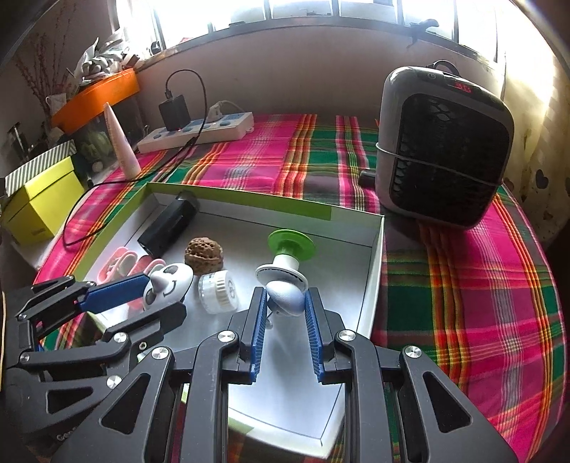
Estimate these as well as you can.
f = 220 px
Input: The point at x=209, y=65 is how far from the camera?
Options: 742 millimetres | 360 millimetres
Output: 360 millimetres
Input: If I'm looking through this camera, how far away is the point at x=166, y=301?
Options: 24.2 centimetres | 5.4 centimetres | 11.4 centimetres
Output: 11.4 centimetres
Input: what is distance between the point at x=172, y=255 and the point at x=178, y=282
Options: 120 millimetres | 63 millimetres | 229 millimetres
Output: 63 millimetres
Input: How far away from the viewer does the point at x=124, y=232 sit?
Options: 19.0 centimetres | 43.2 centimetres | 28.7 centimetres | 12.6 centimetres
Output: 19.0 centimetres
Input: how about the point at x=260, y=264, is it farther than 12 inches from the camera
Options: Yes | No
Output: No
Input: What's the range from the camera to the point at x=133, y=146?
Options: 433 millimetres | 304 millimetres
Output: 433 millimetres
